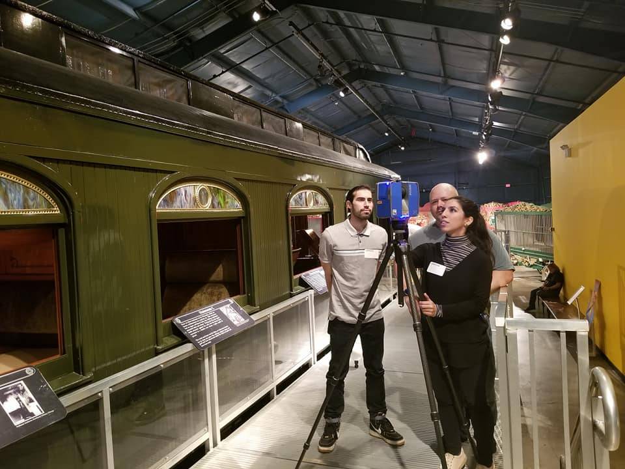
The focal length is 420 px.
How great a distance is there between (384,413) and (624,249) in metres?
4.51

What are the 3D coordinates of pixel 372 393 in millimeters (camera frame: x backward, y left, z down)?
(-3432, -492, 1296)

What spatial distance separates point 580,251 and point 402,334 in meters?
4.35

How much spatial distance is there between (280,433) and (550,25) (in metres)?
8.55

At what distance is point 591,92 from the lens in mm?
10578

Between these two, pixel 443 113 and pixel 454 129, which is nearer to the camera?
pixel 443 113

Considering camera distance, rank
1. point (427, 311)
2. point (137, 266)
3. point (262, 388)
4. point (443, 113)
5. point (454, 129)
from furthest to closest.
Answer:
point (454, 129) > point (443, 113) > point (262, 388) > point (137, 266) > point (427, 311)

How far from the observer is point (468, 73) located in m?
11.7

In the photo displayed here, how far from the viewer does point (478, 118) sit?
17.2 m

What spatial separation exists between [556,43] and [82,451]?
9.36m

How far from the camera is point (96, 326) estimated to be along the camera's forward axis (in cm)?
272

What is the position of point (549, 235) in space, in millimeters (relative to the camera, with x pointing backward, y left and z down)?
(-12539, -7067, 29)

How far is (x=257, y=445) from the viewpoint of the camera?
11.7ft

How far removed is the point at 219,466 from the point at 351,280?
179cm

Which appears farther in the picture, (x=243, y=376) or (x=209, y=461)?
(x=243, y=376)

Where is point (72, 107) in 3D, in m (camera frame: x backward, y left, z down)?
(-2.61, 1.49, -0.79)

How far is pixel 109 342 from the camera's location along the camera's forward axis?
2799 millimetres

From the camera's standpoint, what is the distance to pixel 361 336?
3.40 m

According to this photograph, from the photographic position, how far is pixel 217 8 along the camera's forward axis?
27.7 feet

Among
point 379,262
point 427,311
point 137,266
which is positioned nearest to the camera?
point 427,311

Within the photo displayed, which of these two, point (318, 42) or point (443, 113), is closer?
point (318, 42)

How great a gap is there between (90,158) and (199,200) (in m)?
1.08

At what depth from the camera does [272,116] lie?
5711 mm
